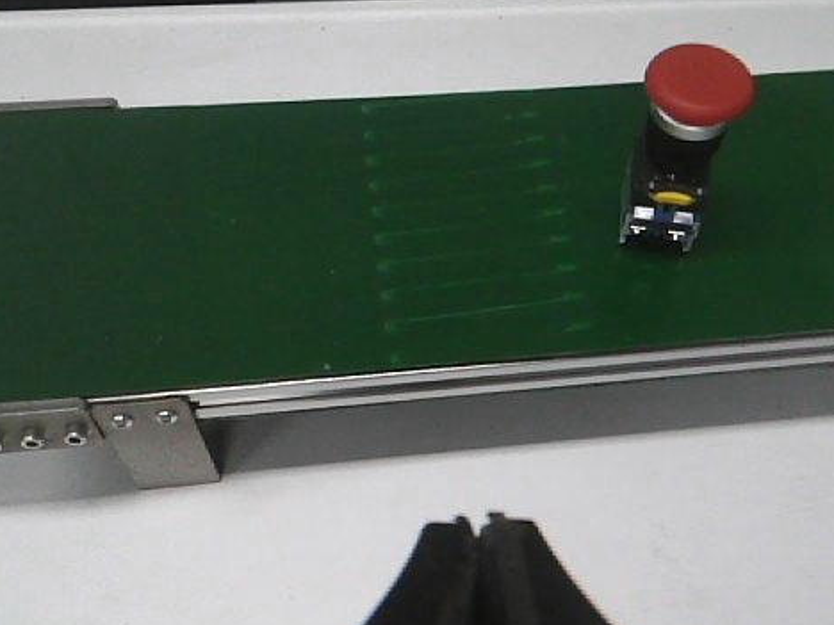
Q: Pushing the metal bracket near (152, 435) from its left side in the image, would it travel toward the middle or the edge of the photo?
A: the middle
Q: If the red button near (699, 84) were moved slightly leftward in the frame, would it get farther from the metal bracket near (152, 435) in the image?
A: no
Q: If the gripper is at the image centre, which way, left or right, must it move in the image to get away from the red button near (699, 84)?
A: left
